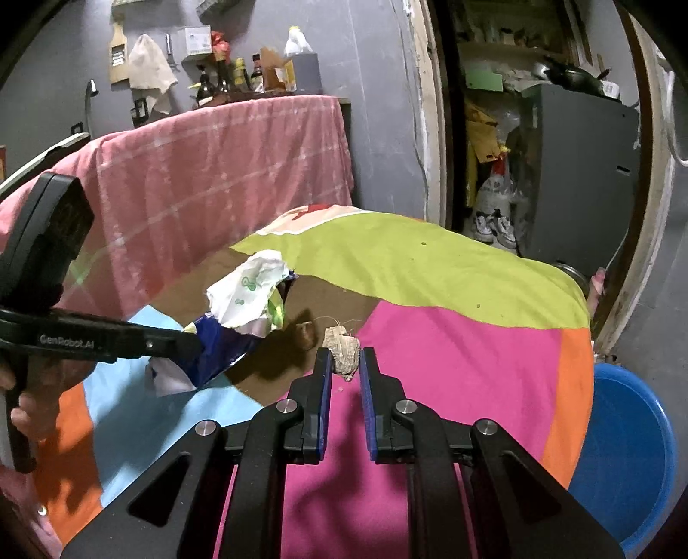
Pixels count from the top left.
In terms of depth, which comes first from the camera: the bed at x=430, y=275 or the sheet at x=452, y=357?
The sheet.
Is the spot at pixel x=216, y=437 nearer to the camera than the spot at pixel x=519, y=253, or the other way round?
The spot at pixel x=216, y=437.
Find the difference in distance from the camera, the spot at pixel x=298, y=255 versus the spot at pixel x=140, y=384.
6.2 inches.
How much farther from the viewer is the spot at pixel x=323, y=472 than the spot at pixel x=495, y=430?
2.5 inches.
